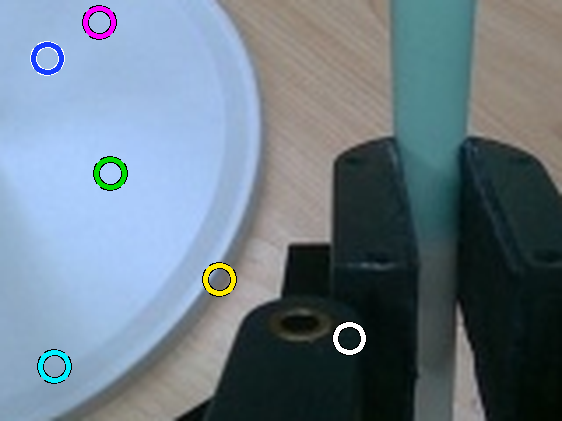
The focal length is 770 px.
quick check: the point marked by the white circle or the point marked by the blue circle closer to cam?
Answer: the point marked by the white circle
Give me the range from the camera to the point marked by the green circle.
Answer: approx. 265 millimeters
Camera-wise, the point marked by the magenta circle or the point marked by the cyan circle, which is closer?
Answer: the point marked by the cyan circle
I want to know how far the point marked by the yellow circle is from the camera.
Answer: approx. 251 millimeters
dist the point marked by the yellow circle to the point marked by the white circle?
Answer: approx. 185 millimeters
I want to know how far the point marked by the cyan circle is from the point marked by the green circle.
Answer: approx. 65 millimeters
